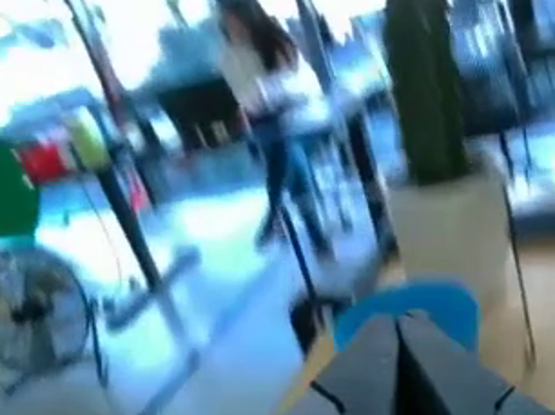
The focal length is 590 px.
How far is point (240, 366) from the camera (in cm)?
225.3
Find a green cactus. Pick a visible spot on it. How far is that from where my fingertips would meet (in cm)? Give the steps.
Where the fingertips would meet: at (393, 336), depth ≈ 11.0 cm
Green cactus: at (416, 35), depth ≈ 55.1 cm
Ahead = object depth − fingertip depth = 55.1 − 11.0 = 44.1 cm
Right of the fingertips ≈ 6.2 cm
Down from the fingertips ≈ -20.6 cm
Total distance = √(ahead² + right² + down²) = √(44.1² + 6.2² + (-20.6)²) = 49.1 cm
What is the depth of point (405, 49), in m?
0.564
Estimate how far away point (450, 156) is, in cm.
61.3
